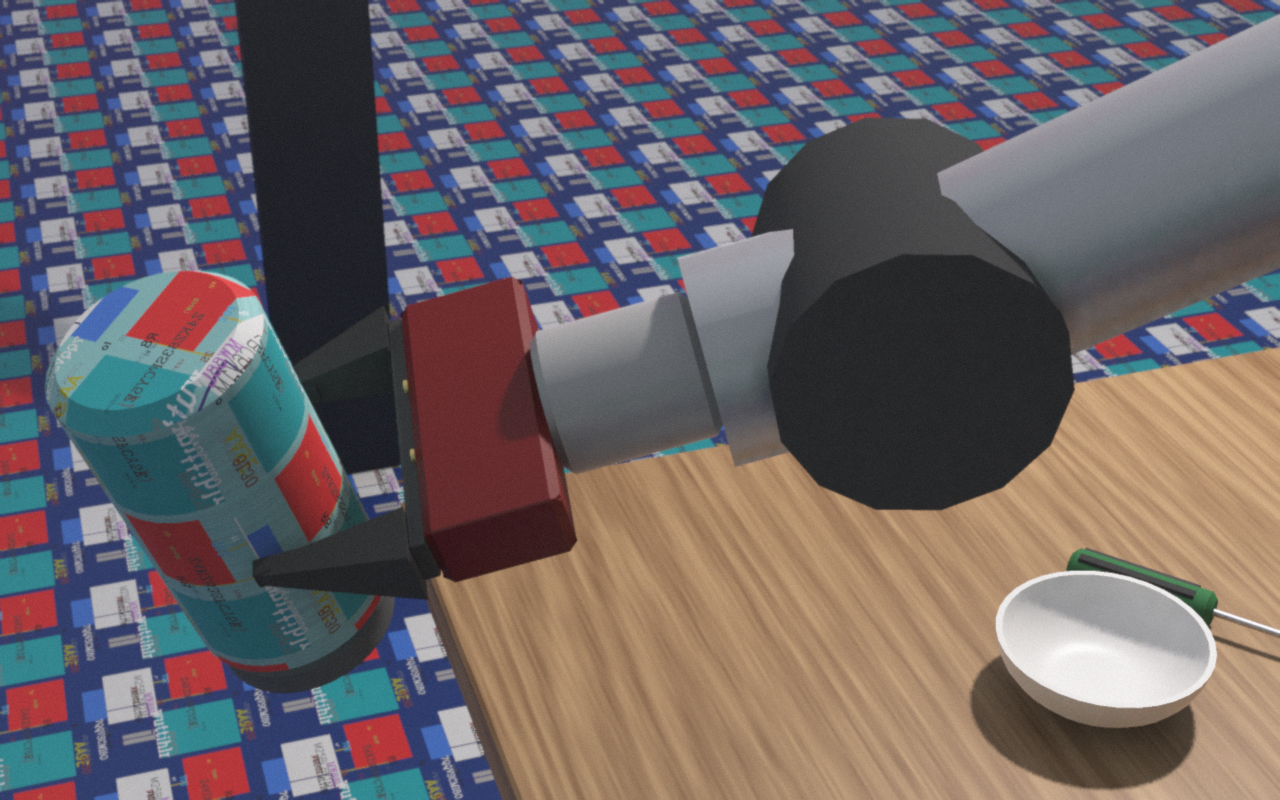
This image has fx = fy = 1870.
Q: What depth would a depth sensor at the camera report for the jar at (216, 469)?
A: 59.6 centimetres
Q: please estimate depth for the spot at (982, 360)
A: 59.3 centimetres
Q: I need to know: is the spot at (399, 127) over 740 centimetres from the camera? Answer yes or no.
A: No
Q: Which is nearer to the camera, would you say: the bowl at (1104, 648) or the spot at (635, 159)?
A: The bowl at (1104, 648)
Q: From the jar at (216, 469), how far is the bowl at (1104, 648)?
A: 50.0 centimetres
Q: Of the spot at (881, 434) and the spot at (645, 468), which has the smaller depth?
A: The spot at (881, 434)
